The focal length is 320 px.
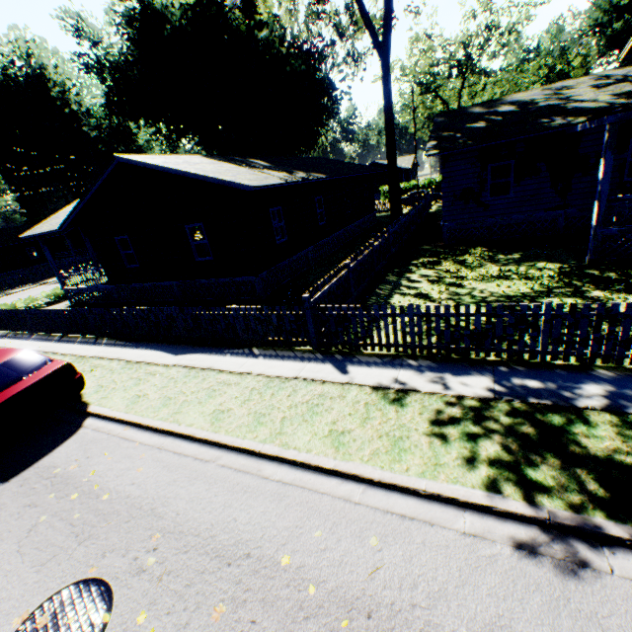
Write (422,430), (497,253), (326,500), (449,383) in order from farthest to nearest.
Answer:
(497,253)
(449,383)
(422,430)
(326,500)

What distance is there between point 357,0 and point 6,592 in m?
29.7

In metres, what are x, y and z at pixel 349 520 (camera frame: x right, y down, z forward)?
(0.43, 2.67, 4.11)

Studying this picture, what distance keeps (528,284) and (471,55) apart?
4560 centimetres

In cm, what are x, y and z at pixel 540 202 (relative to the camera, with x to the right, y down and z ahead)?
(1042, -524, 1466)

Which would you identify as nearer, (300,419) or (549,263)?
(300,419)

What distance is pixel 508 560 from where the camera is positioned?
11.2 feet

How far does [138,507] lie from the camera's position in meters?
4.89

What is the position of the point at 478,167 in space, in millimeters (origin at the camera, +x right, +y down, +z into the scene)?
(7743, -7084, 15062)

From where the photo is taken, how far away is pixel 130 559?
13.6 feet

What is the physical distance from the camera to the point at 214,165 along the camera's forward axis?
14.5m

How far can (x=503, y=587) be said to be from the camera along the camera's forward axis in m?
3.20

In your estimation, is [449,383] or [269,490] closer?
[269,490]

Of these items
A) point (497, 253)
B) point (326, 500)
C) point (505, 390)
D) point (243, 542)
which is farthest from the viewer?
point (497, 253)

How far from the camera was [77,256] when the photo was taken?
159 feet

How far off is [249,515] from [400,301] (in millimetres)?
7936

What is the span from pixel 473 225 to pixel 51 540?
1845 centimetres

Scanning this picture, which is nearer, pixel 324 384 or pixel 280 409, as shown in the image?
pixel 280 409

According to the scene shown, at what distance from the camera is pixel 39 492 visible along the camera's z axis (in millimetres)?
5555

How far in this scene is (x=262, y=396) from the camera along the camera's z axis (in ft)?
22.5

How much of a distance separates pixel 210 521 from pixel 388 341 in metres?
5.03

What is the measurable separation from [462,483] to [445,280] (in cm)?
881

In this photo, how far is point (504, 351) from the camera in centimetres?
658
